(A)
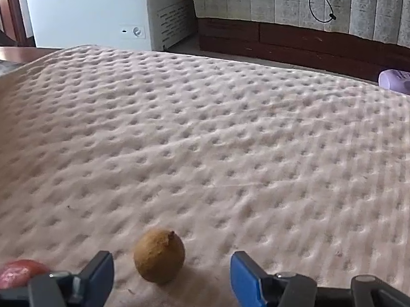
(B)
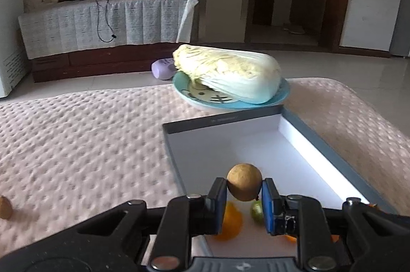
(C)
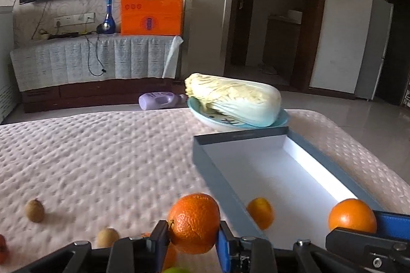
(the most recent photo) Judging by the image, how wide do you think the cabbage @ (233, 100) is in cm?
About 7.6 cm.
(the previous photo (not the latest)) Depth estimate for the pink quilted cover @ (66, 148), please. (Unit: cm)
Estimated at 31.1 cm.
